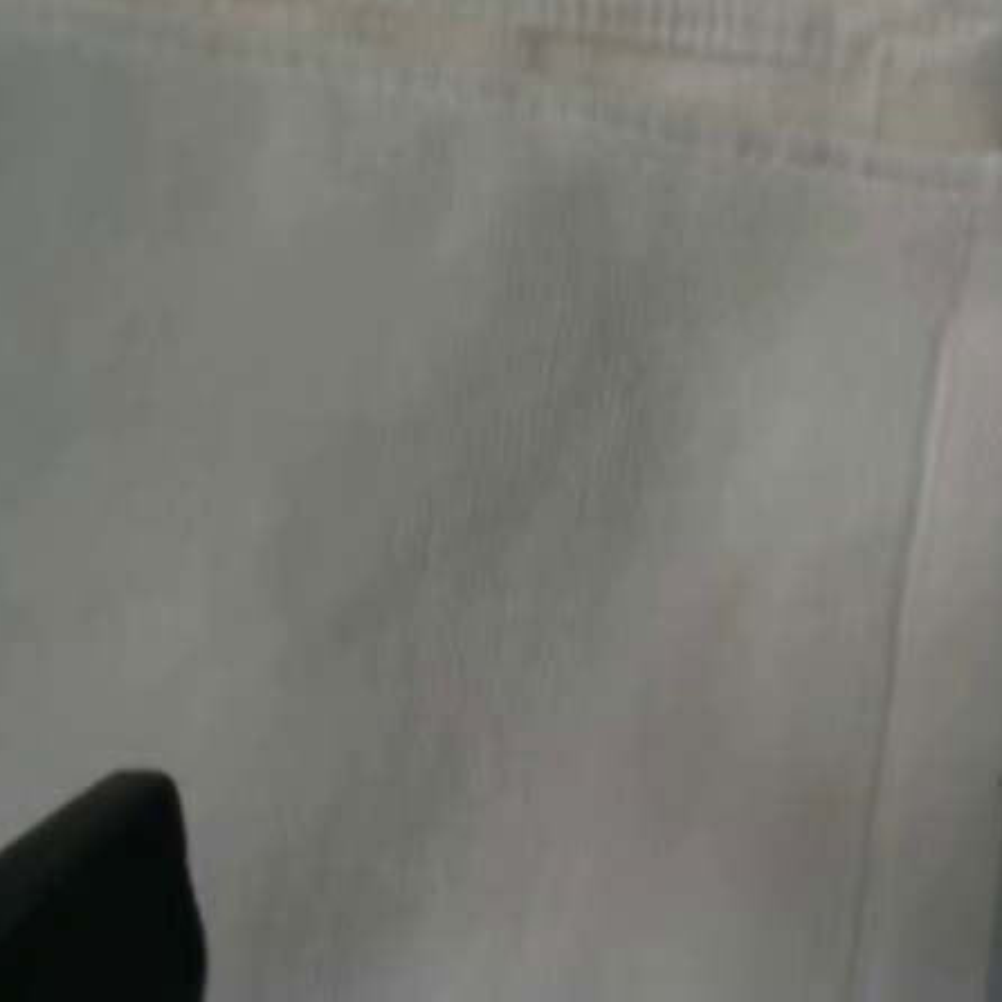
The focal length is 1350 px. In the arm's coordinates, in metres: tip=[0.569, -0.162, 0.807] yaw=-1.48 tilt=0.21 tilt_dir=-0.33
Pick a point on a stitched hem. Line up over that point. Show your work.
Stitched hem: at (935, 556)
Going straight down, the gripper lands at: (647, 576)
Gap right in the image ≈ 0.044 m
Gap up in the image ≈ 0.001 m
Image right, in the arm's axes = (cos(yaw), sin(yaw)) = (cos(-1.48), sin(-1.48)) = (0.091, -0.996)
Image up, in the arm's axes = (-sin(yaw), cos(yaw)) = (0.996, 0.091)
Move = gap right * image right + gap up * image up = 0.044 * (0.091, -0.996) + 0.001 * (0.996, 0.091) = (0.005, -0.044) m
Goal = tip + move = (0.569, -0.162) + (0.005, -0.044) = (0.574, -0.206) m
Distance to move = sqrt(0.005^2 + (-0.044)^2) = 0.044 m
Lined up before the move (within 0.02 m)? 0.044 >= 0.02, so no
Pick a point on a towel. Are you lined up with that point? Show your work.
Towel: at (511, 488)
Going straight down, the gripper lands at: (647, 576)
Gap right in the image ≈ -0.019 m
Gap up in the image ≈ 0.014 m
Image right, in the arm's axes = (cos(yaw), sin(yaw)) = (cos(-1.48), sin(-1.48)) = (0.091, -0.996)
Image up, in the arm's axes = (-sin(yaw), cos(yaw)) = (0.996, 0.091)
Move = gap right * image right + gap up * image up = -0.019 * (0.091, -0.996) + 0.014 * (0.996, 0.091) = (0.012, 0.020) m
Goal = tip + move = (0.569, -0.162) + (0.012, 0.020) = (0.581, -0.142) m
Distance to move = sqrt(0.012^2 + 0.020^2) = 0.023 m
Lined up (within 0.02 m)? 0.023 >= 0.02, so no
